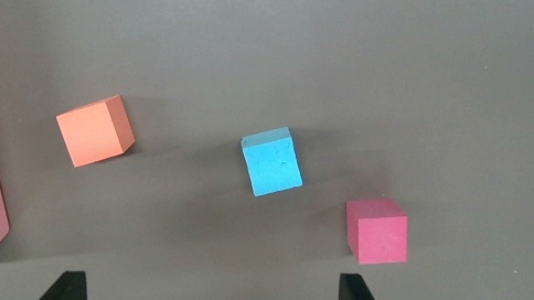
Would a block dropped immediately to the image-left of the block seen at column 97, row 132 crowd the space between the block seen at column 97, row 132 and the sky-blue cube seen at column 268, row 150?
no

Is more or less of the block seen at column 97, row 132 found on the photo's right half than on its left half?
less

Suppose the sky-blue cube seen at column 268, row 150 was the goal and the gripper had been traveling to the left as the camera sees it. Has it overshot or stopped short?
overshot

